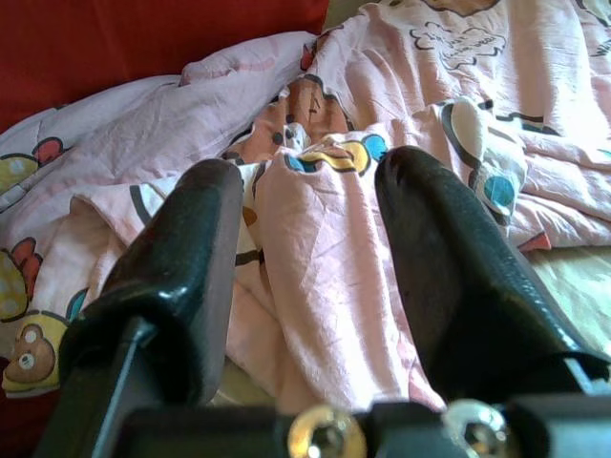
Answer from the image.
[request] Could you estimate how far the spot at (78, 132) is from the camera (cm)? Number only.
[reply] 43.8
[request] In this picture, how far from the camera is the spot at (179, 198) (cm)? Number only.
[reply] 7.3
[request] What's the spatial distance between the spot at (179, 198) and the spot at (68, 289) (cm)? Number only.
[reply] 32.8
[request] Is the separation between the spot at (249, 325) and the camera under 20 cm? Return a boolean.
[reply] False
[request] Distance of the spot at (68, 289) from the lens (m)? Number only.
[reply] 0.338
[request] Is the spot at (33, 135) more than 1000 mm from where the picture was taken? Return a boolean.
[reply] False
